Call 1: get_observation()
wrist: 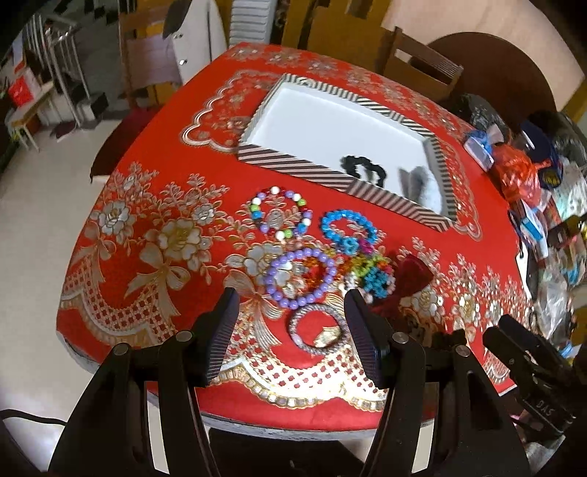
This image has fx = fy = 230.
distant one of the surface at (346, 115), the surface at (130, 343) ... The surface at (346, 115).
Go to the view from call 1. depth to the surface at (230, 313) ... 10.3 centimeters.
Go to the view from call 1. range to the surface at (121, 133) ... 65.6 centimeters.
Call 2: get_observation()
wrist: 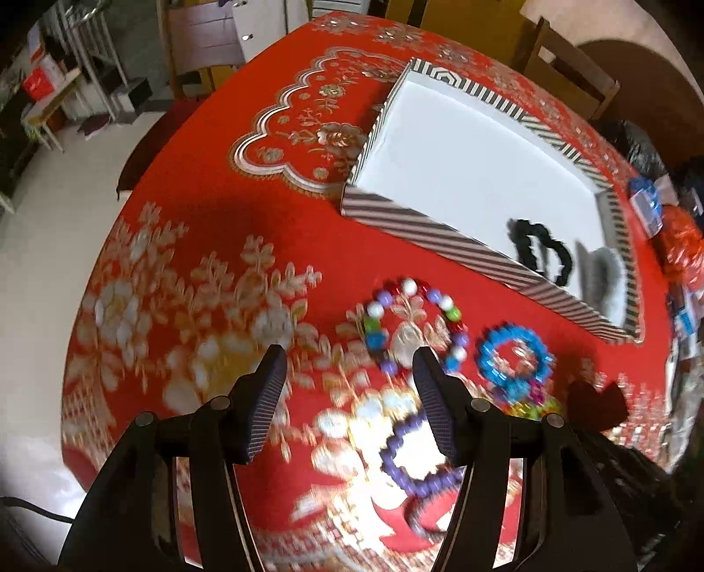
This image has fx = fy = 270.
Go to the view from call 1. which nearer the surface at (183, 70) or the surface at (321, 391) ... The surface at (321, 391).
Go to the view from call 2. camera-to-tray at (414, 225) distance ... 16.2 centimeters.
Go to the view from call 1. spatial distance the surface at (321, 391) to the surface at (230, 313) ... 16.0 centimeters.
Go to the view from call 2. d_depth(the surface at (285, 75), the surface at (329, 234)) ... 5.3 centimeters.
